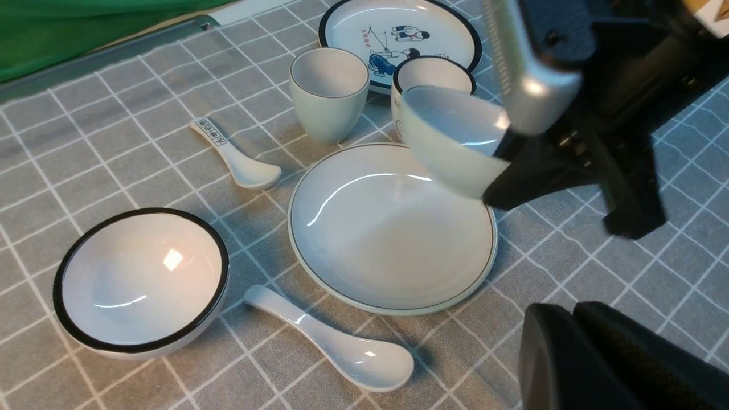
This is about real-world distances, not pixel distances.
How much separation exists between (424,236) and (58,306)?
0.28 metres

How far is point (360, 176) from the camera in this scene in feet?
1.59

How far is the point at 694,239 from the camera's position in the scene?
0.49 meters

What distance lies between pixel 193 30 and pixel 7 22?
0.18m

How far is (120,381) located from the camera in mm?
362

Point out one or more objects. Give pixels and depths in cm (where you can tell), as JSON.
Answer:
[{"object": "cartoon plate", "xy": [398, 28], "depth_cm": 63.6}, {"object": "black-rimmed cup", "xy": [429, 70], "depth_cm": 49.4}, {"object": "plain cup", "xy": [329, 94]}, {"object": "small patterned spoon", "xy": [233, 156], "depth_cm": 48.5}, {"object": "shallow pale bowl", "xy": [450, 136]}]

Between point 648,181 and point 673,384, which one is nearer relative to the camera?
point 673,384

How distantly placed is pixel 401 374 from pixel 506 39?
25.3 cm

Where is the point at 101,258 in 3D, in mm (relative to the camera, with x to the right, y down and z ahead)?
(-191, 34, 373)

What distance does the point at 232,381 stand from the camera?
0.37 metres

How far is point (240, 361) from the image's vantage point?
378 millimetres

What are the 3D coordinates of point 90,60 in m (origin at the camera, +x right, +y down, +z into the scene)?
(-0.293, -0.161, 0.551)

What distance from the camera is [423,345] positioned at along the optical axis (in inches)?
15.73

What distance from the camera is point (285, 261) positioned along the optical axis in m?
0.43

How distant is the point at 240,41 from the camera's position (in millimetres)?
598

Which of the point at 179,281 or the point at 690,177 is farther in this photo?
the point at 690,177

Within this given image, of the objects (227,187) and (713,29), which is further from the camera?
(227,187)

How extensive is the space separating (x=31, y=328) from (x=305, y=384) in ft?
0.68
